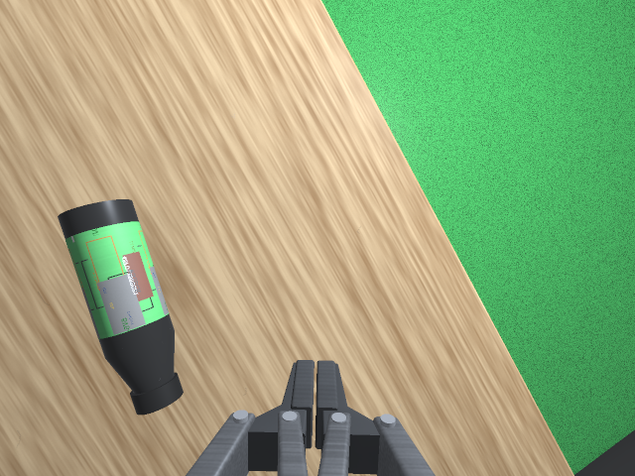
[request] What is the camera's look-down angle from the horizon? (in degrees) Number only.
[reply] 81
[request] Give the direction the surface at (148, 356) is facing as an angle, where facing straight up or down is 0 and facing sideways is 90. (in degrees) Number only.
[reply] 30
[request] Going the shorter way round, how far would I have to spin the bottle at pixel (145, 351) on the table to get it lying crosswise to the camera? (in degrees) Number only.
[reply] 73
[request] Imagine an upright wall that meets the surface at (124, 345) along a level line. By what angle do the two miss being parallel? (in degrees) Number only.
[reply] 86
